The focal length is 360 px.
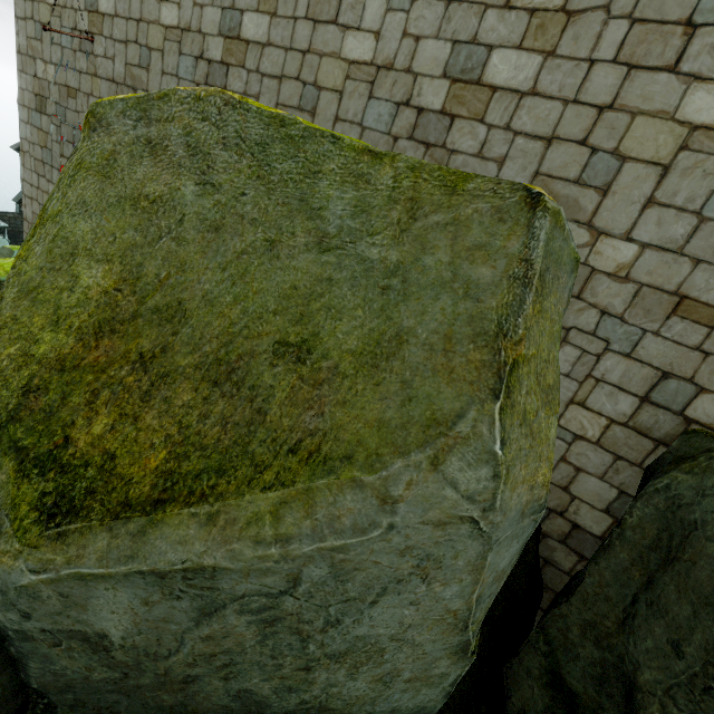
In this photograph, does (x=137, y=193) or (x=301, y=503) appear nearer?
(x=301, y=503)

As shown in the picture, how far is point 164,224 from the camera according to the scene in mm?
2285

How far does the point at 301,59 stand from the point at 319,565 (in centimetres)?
618

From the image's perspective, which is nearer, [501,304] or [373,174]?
[501,304]

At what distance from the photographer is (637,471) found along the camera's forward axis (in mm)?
4039

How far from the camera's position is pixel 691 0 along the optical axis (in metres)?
3.13

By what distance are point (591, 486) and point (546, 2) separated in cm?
528

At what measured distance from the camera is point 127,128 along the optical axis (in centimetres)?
232

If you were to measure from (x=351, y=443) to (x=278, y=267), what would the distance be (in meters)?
1.13

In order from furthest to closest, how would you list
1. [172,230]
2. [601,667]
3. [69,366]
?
[601,667]
[172,230]
[69,366]

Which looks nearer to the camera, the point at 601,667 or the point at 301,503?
the point at 301,503

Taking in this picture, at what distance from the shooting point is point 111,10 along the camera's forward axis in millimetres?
6684

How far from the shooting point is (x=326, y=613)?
1866mm

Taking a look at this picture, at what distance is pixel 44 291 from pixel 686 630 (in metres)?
4.64

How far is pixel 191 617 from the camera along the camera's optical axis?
1827 mm

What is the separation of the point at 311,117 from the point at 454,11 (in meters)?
2.12

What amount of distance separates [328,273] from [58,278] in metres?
1.68

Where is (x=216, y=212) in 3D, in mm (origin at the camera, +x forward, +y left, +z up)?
(2252, 883, 911)

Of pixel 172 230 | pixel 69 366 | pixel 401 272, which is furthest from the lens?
pixel 172 230

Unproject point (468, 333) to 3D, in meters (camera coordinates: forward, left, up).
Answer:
(1.68, -0.52, 0.11)

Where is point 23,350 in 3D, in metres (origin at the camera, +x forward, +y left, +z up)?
(2.05, 1.91, 0.04)

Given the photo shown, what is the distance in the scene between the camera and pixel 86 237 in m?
2.25

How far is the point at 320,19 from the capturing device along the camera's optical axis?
4.78m
